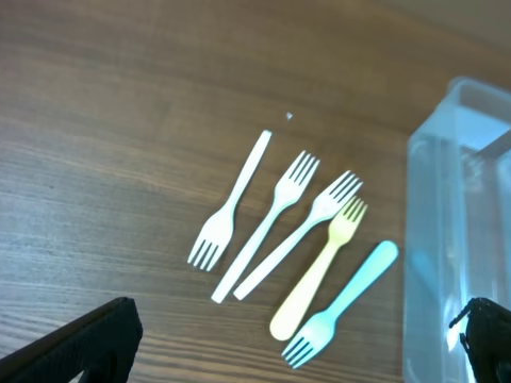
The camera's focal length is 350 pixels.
From the camera's viewpoint, should the white utensil @ (213,239) be moved right or left to close the sideways gap to the yellow utensil @ (291,312)? Answer: Right.
If I'm looking into the lens and want the white fork @ (294,182) moved next to the white utensil @ (213,239), do I move it to my right or left? Answer: Right.
If this photo were mirrored horizontally, which would appear on the left, the pale blue utensil handle @ (383,255) or the white fork @ (294,182)? Answer: The pale blue utensil handle.
Pushed sideways the long way to the frame's border, which border does the pale blue utensil handle @ (383,255) hit, left or right? Answer: Left.
